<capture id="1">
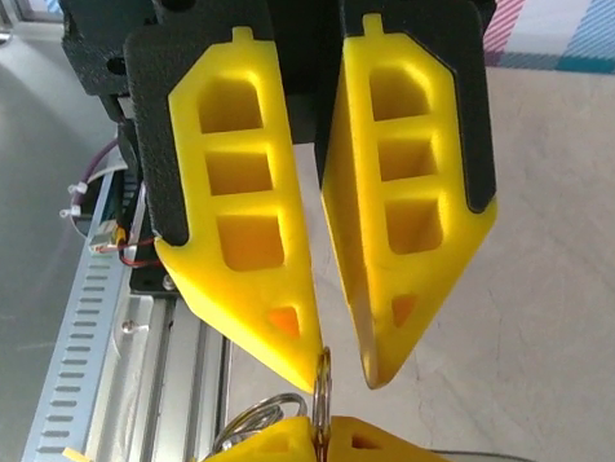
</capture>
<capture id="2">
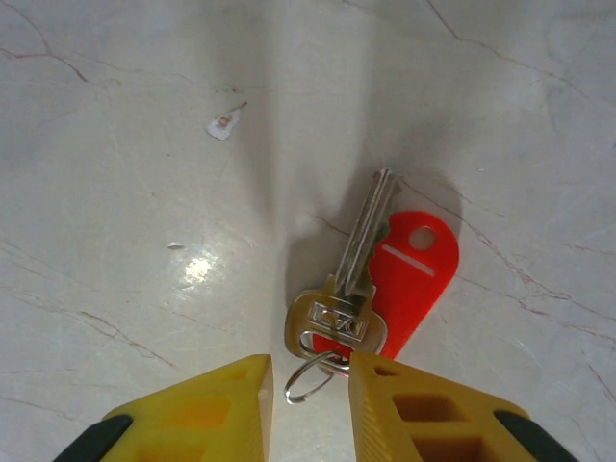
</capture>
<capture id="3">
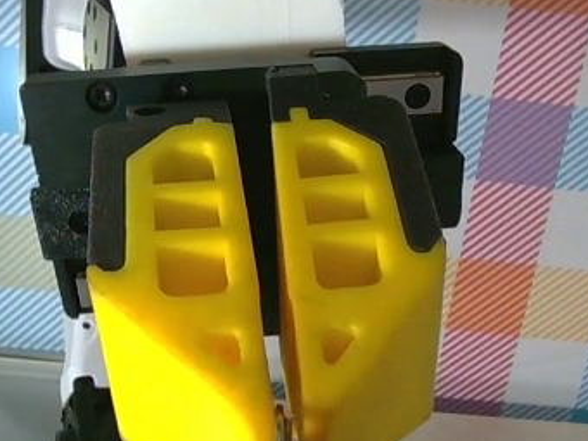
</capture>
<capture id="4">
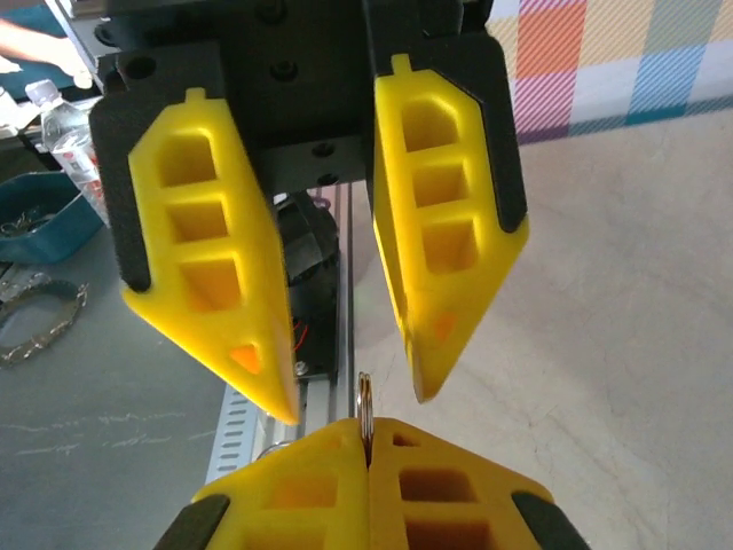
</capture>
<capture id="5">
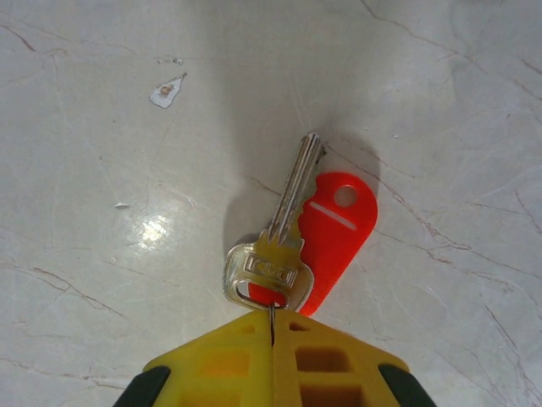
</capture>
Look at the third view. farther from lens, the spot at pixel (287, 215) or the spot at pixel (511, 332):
the spot at pixel (511, 332)
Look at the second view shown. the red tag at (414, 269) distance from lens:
0.091 m
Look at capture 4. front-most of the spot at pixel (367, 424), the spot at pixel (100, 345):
the spot at pixel (367, 424)
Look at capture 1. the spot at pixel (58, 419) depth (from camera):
0.360 m
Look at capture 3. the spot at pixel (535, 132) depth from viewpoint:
0.721 m
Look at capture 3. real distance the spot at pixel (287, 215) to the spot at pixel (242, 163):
0.043 m
